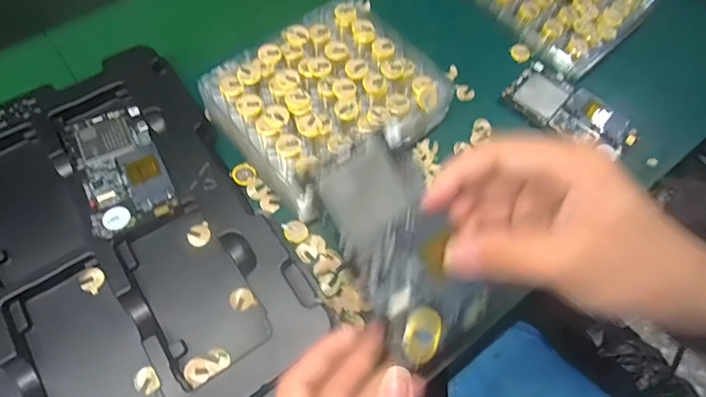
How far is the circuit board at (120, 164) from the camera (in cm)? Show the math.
Opposite edges: (101, 113), (138, 224)
True size ≈ 9.7 cm
Size in the image = √((138 - 101)² + (224 - 113)²) = 117 px
Focal length ≈ 450 px
Depth = focal length · true size / size in the image = 450 · 9.7 / 117 = 37.3 cm
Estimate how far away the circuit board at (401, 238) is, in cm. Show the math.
Opposite edges: (347, 157), (451, 340)
True size ≈ 11.7 cm
Size in the image = √((451 - 347)² + (340 - 157)²) = 210 px
Depth = focal length · true size / size in the image = 450 · 11.7 / 210 = 25.1 cm
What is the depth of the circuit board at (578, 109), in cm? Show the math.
Opposite edges: (515, 79), (630, 146)
True size ≈ 13.1 cm
Size in the image = √((630 - 515)² + (146 - 79)²) = 133 px
Depth = focal length · true size / size in the image = 450 · 13.1 / 133 = 44.3 cm
